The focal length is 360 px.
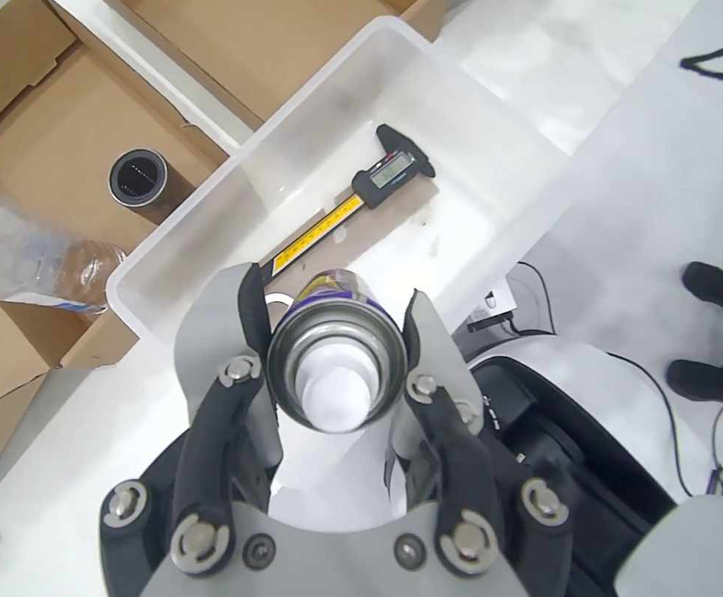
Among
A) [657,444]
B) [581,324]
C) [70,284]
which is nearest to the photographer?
[70,284]

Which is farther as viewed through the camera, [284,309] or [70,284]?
[284,309]

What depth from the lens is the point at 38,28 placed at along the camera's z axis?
32.3 cm

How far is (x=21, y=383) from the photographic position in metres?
0.261

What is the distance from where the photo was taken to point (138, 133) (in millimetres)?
350

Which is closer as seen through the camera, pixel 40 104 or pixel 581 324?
pixel 40 104

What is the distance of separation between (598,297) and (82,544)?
128.9cm

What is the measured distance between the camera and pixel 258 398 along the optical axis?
0.297 feet

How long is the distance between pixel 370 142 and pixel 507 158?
0.132m

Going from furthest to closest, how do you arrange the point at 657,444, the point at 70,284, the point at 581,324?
the point at 581,324, the point at 657,444, the point at 70,284

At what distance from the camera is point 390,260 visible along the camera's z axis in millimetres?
336

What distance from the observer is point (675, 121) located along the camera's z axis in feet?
3.926

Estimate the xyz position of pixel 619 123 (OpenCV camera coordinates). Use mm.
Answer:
(876, -593, 1194)

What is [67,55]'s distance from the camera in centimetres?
35.9

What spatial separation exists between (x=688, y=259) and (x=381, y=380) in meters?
1.453

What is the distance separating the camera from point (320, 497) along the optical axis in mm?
315

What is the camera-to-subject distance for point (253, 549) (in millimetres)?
60

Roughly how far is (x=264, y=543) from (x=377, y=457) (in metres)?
0.282

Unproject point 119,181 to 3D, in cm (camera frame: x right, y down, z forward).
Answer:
(-19.5, -9.5, 27.4)

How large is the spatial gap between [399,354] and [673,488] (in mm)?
875

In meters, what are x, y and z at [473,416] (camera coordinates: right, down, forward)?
(0.029, 0.030, 0.092)

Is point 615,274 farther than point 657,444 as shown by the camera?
Yes

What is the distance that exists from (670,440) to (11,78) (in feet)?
3.785
